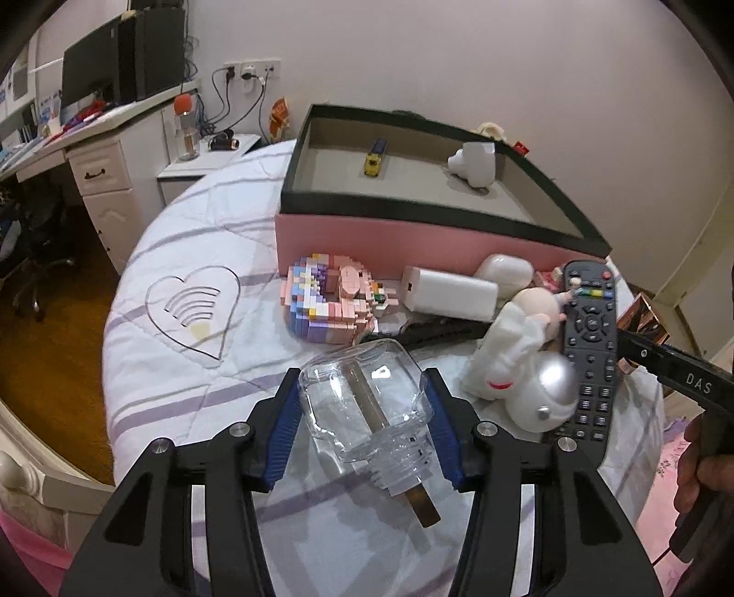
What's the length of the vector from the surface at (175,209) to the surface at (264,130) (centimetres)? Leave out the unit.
105

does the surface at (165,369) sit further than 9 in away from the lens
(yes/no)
no

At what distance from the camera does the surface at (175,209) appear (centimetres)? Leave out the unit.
20

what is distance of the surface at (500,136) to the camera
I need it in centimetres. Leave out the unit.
79

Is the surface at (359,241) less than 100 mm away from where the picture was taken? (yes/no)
no

